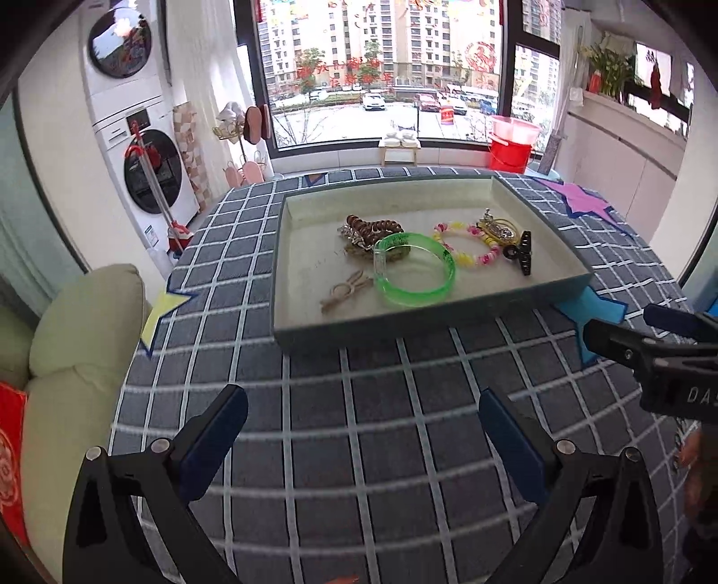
Between the spot at column 551, row 122 and the spot at column 362, row 279, the greater distance from the camera belongs to the spot at column 551, row 122.
Measured from the camera, the spot at column 231, row 93 is 4 ft away.
The actual distance between the spot at column 551, row 122 and the spot at column 453, row 191 is close to 7 ft.
From the lens, the spot at column 237, row 93 is about 4 ft away.
The z-distance from the camera to the spot at column 453, row 191 is 1 ft.
In this image, the depth of the spot at column 259, row 118 is roughly 4 ft.
